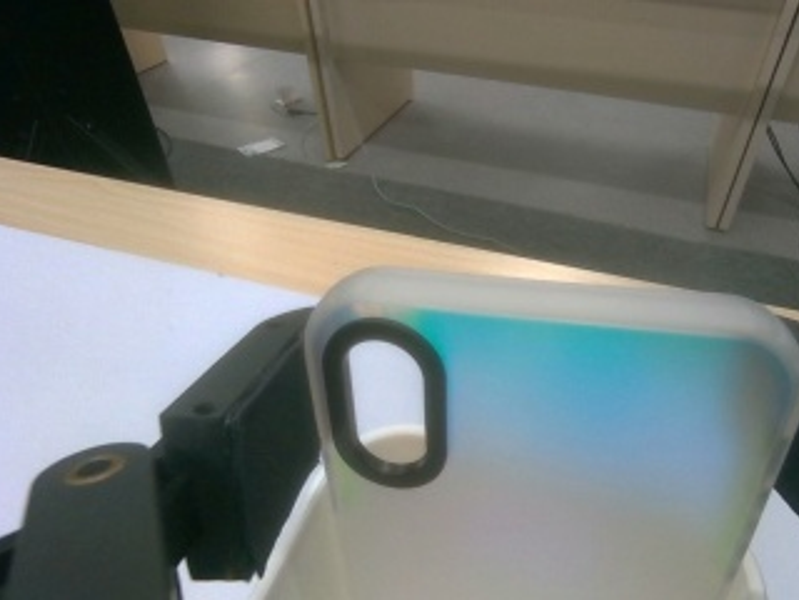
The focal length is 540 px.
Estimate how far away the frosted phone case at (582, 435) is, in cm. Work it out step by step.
Real span ≈ 6.7 cm
Opposite edges: (323, 435), (790, 435)
Apparent span = 790 − 323 = 467 px
Depth = focal length × real span ÷ apparent span = 540 × 6.7 ÷ 467 = 7.7 cm
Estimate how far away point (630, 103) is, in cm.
214.8
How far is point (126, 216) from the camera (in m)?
0.403
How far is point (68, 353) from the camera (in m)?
0.283
